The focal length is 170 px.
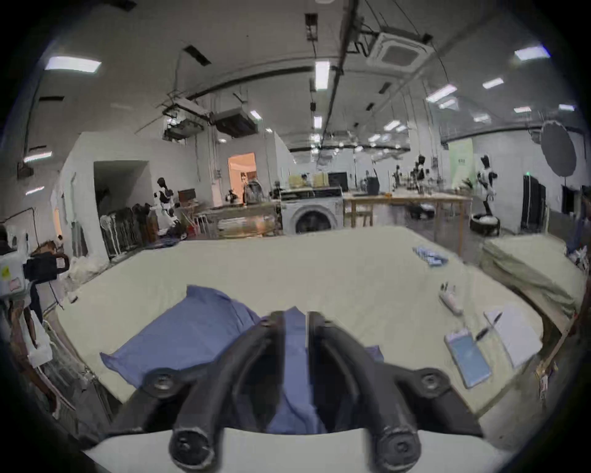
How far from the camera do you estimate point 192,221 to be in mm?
4421

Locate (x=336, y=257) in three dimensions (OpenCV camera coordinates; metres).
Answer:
(0.188, 0.096, 0.782)

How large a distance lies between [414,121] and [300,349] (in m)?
7.505

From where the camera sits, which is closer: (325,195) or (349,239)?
(349,239)

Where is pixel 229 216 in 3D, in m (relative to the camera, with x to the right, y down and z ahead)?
(-0.726, -0.220, 1.831)

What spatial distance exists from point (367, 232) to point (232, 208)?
1395mm

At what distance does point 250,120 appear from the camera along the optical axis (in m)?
5.262

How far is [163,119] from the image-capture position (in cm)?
408.6

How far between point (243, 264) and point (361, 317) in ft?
1.878

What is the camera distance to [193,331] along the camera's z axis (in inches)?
14.93

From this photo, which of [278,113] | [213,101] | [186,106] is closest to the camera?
[186,106]

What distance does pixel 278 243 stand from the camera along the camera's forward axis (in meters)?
1.061

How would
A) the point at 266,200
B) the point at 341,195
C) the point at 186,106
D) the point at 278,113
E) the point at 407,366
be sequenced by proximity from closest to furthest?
the point at 407,366 → the point at 341,195 → the point at 266,200 → the point at 186,106 → the point at 278,113

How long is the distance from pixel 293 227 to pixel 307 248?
82.6 cm

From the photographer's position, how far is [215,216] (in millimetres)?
1857

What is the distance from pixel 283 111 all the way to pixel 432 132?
269.78 inches

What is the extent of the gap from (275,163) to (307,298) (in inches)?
256.20

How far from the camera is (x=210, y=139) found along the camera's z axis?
5.506 meters

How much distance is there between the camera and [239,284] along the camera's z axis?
2.060 feet

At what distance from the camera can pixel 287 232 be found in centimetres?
175.4

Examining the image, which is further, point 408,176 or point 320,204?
point 408,176

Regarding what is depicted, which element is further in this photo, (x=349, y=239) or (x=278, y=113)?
(x=278, y=113)

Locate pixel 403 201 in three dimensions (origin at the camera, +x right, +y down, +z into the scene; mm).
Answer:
(1098, -360, 1542)
